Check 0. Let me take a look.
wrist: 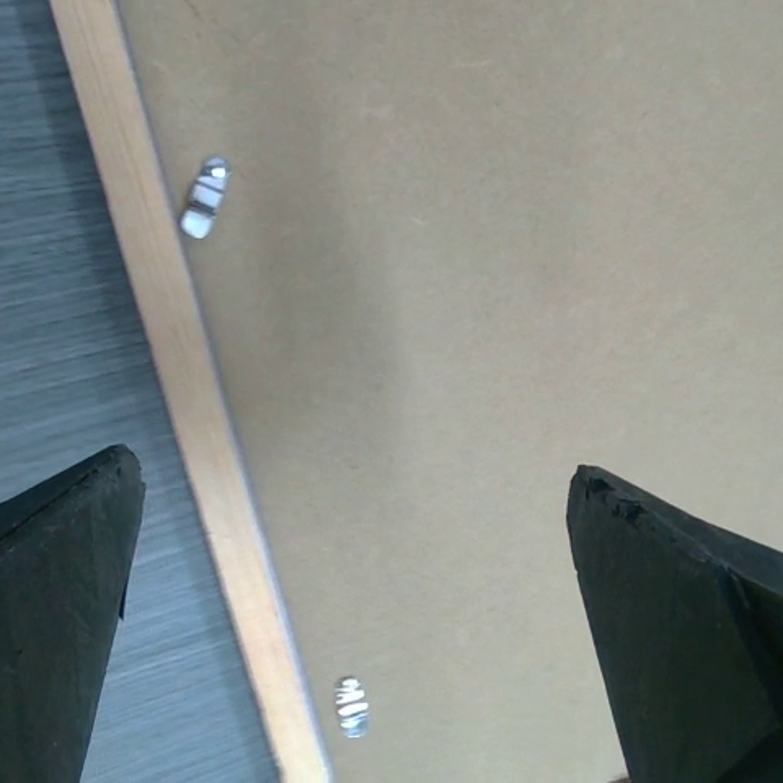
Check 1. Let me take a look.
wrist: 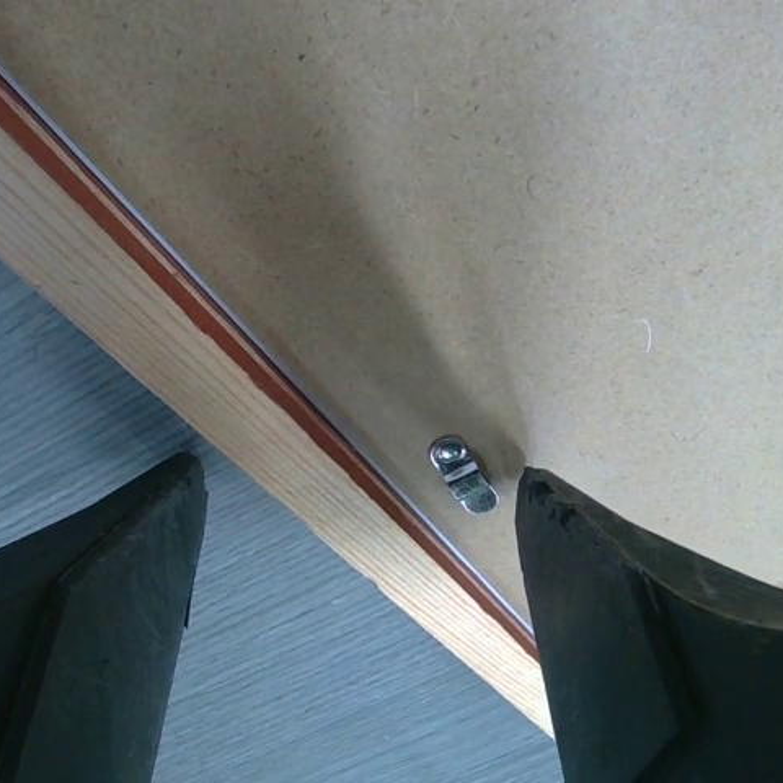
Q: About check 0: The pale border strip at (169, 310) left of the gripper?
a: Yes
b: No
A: a: Yes
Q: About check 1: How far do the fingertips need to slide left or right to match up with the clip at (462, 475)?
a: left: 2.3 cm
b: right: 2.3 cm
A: b: right: 2.3 cm
